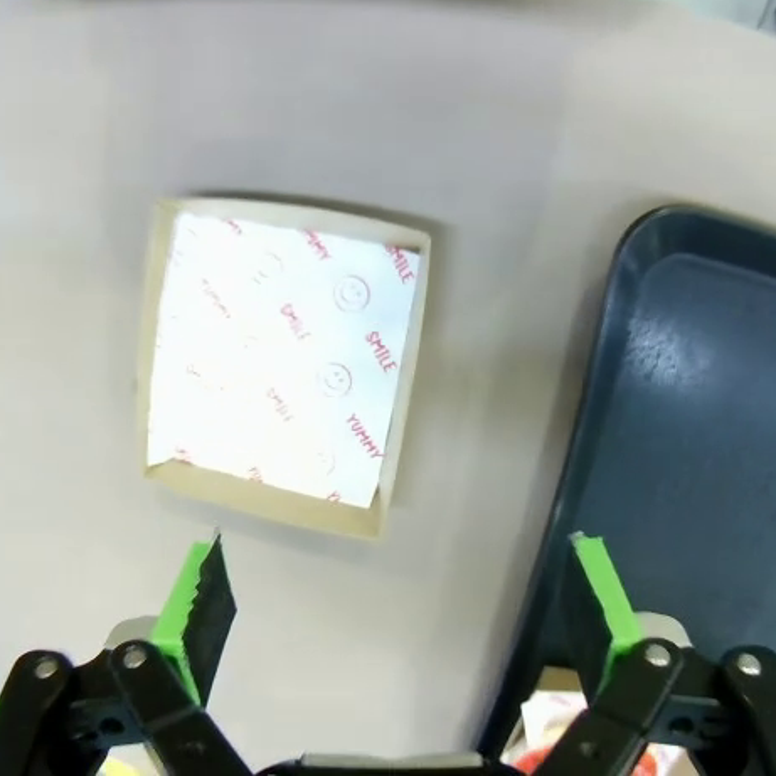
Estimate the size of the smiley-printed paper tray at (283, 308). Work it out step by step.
Real span: about 13.6 cm
Edge pixels: (140, 342), (411, 383)
Span in pixels = sqrt((411 - 140)^2 + (383 - 342)^2) = 274 px
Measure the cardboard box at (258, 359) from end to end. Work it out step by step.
Real span: about 13.5 cm
Edge pixels: (142, 340), (411, 384)
Span in pixels = sqrt((411 - 142)^2 + (384 - 340)^2) = 273 px
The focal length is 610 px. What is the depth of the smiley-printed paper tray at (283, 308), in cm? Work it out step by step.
Depth = focal length * real span / span in pixels = 610 * 13.6 / 274 = 30.3 cm
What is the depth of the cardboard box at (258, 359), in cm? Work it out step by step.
Depth = focal length * real span / span in pixels = 610 * 13.5 / 273 = 30.2 cm
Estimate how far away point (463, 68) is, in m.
0.252
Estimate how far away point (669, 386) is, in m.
0.263
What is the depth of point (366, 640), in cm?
33.7
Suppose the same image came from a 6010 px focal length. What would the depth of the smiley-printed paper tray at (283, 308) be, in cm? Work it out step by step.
Depth = focal length * real span / span in pixels = 6010 * 13.6 / 274 = 298.3 cm
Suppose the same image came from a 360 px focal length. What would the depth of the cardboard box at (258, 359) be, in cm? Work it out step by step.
Depth = focal length * real span / span in pixels = 360 * 13.5 / 273 = 17.8 cm
